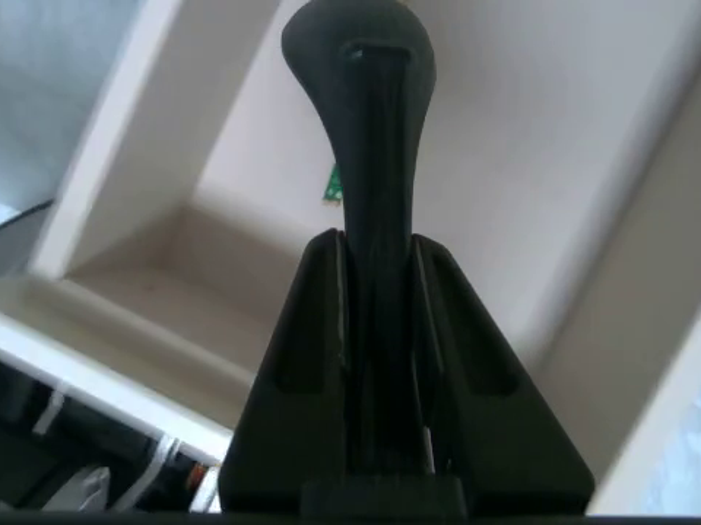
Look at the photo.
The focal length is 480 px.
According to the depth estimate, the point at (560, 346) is 39.2 centimeters from the camera.
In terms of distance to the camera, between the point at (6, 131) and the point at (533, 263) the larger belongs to the point at (6, 131).
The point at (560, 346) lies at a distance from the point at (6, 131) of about 96.8 centimeters.
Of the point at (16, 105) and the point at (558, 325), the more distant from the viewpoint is the point at (16, 105).
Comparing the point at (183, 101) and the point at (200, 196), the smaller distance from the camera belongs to the point at (183, 101).
